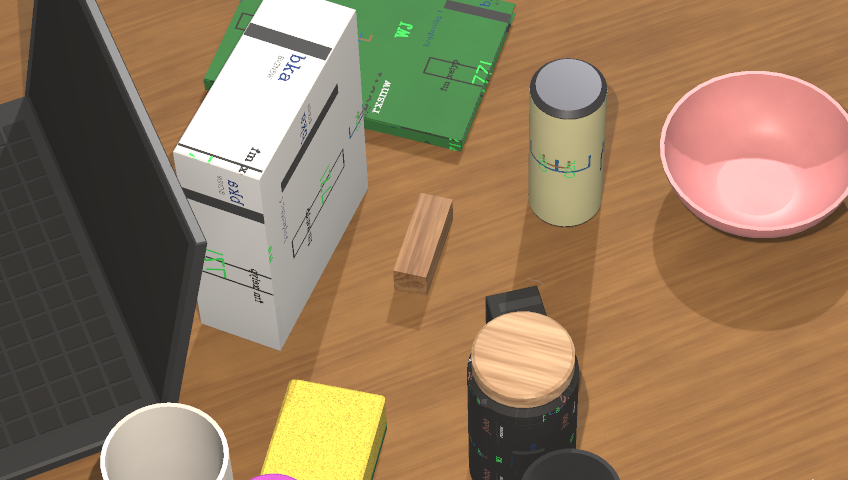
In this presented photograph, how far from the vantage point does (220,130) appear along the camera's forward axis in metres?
1.734

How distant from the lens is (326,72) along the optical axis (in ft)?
5.818

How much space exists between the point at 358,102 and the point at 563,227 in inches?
7.16

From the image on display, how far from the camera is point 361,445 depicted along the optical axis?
1783 mm

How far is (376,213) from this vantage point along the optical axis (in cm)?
194.1

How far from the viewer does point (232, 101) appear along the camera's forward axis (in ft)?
5.734

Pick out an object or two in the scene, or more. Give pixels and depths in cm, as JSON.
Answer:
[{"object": "jar", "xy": [520, 394], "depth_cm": 168.1}, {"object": "can", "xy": [566, 141], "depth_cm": 184.3}]

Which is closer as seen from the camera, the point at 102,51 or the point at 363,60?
the point at 102,51

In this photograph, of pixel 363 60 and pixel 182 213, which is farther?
pixel 363 60

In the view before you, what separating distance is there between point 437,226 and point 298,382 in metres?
0.168

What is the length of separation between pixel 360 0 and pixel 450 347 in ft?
1.032

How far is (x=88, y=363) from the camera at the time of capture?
1857 millimetres

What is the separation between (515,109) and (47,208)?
0.352 m

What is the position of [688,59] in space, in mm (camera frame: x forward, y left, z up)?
(2017, -198, 135)

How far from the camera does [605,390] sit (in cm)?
184.9

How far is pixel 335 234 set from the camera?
1.912 m

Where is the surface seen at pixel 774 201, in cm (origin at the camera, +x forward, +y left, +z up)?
(193.4, -25.2, 2.8)
